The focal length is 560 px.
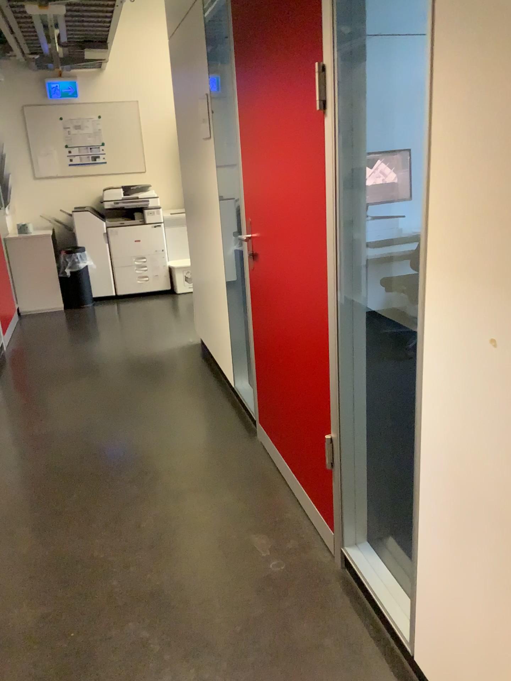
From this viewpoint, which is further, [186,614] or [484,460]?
[186,614]

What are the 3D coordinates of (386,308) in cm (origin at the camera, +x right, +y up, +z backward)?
(40, 7, -173)

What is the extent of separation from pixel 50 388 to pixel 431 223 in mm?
3090

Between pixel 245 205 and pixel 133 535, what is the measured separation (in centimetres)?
145

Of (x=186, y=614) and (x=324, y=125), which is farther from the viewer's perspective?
(x=186, y=614)

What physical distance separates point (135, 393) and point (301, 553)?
1.77 m

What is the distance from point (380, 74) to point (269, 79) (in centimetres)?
60

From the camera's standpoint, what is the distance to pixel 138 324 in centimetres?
495

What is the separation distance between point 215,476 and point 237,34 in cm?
187

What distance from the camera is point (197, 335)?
444cm

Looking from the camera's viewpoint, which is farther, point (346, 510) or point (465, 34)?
point (346, 510)

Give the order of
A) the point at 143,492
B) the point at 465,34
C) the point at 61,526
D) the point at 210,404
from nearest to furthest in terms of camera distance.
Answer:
the point at 465,34 → the point at 61,526 → the point at 143,492 → the point at 210,404

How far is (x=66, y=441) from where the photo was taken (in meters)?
2.96

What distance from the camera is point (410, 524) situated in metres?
1.97

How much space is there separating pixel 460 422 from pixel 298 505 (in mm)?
1329

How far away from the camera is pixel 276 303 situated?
228 cm

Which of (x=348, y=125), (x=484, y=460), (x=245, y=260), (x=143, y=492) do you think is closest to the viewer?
(x=484, y=460)

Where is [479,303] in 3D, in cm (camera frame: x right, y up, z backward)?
(41, 5, -103)

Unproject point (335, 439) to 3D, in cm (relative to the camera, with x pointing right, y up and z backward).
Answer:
(26, -34, -180)

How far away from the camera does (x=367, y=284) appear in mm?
1680

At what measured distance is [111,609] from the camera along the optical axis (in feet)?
6.07

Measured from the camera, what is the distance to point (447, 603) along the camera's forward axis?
1.28 metres

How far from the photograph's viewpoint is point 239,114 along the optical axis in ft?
7.57
